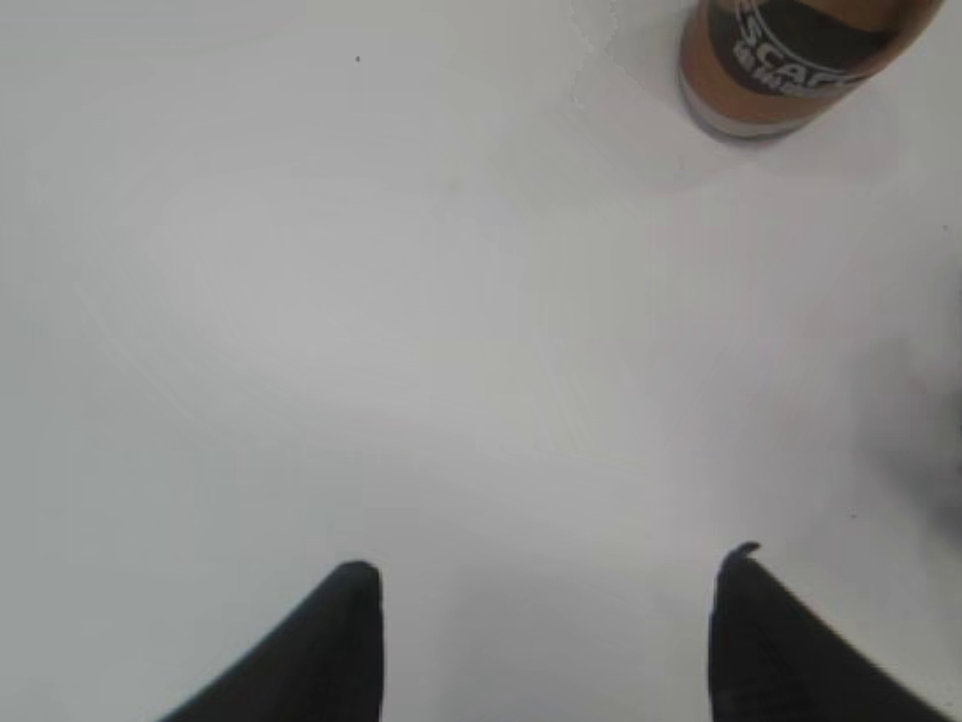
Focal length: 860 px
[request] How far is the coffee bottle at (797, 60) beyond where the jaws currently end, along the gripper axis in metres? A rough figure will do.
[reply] 0.17 m
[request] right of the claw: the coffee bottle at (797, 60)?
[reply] yes
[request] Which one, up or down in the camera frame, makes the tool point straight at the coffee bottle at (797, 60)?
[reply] up
